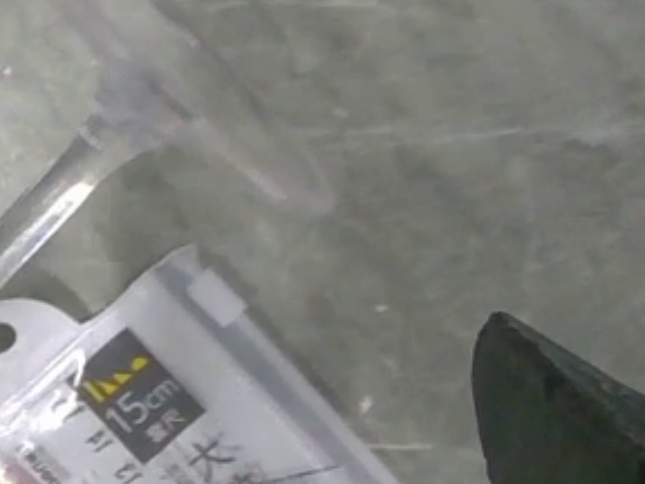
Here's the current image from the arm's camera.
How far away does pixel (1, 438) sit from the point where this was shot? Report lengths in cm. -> 20.4
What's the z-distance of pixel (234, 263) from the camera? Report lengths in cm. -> 20.2
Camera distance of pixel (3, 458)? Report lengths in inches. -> 8.1
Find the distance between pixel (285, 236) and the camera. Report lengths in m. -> 0.202
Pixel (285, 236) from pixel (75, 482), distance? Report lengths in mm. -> 71
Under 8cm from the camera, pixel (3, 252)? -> no
